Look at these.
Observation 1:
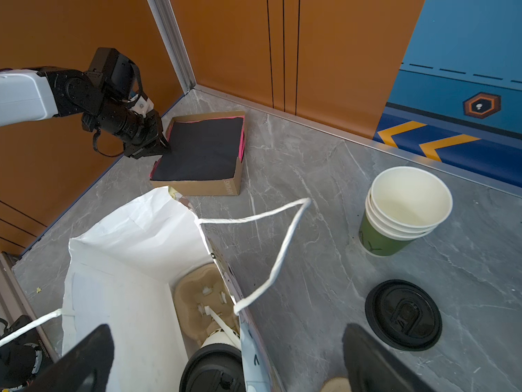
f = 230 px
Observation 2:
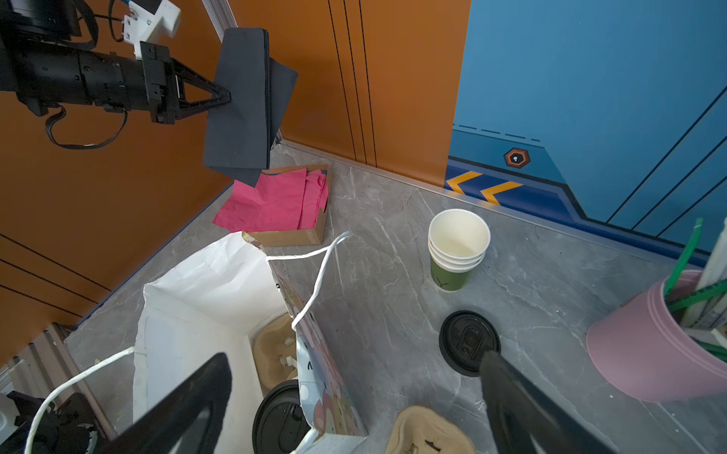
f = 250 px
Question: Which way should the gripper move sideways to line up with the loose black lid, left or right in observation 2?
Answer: Right

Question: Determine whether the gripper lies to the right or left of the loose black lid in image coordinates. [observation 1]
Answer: Left

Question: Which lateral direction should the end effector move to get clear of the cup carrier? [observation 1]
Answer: Right

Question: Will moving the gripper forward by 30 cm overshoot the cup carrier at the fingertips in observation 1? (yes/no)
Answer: Yes

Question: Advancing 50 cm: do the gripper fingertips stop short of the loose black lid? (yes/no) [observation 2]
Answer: No

